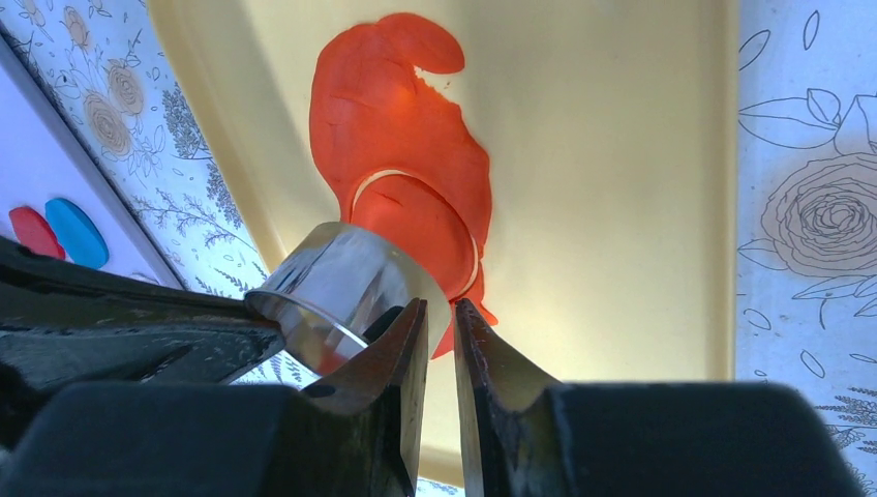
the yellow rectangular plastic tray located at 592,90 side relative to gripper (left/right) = Right.
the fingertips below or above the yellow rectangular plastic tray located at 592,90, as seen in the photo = Below.
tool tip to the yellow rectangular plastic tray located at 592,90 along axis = 5.2 cm.
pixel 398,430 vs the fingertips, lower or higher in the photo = Lower.
